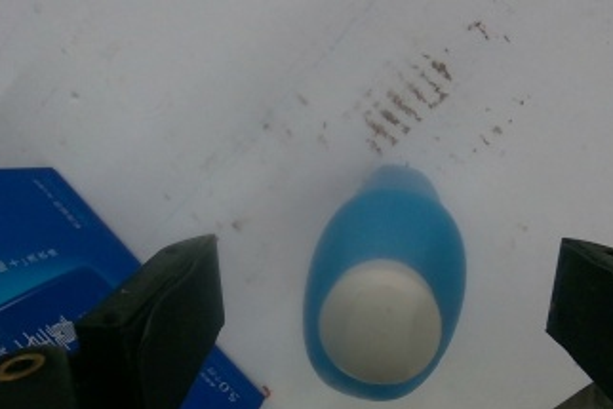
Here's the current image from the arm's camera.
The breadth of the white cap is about 3.3 cm.
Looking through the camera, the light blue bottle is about 11.3 cm away.
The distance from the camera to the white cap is 11.3 cm.
